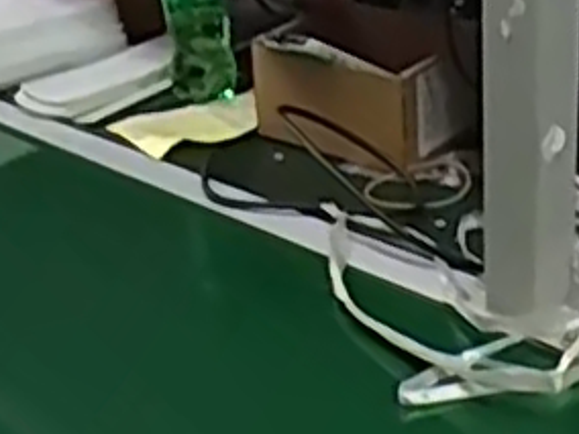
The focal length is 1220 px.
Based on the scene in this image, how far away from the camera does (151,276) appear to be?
1.696 metres

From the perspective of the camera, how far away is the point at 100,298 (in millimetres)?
1659

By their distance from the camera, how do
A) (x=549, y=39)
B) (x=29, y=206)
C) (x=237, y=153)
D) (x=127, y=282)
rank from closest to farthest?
(x=549, y=39) < (x=237, y=153) < (x=29, y=206) < (x=127, y=282)

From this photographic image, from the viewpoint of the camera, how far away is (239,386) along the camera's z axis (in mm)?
1877

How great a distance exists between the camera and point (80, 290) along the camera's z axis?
1.622 meters

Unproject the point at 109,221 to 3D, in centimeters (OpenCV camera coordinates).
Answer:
(-23.1, 0.5, 155.3)

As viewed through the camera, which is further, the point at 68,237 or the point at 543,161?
the point at 68,237

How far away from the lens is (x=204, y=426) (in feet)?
6.137

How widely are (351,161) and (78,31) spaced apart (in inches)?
16.62

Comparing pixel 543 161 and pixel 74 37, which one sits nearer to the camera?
pixel 543 161

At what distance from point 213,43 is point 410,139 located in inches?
10.06

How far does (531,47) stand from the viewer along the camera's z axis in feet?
2.104

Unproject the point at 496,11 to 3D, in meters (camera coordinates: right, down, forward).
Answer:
(0.109, -0.108, 0.644)

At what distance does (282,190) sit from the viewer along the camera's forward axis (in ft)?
3.363

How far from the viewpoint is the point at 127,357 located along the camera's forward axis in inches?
69.63

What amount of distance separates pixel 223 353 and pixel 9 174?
53.9cm

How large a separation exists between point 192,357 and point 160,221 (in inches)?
11.37

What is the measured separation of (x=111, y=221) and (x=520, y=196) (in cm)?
94.0

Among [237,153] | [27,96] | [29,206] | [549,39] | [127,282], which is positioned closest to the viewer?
[549,39]

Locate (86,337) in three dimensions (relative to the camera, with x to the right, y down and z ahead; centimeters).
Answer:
(-28.5, 16.9, 169.9)

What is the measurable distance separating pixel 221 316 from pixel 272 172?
667mm

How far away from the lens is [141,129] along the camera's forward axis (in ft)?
3.590
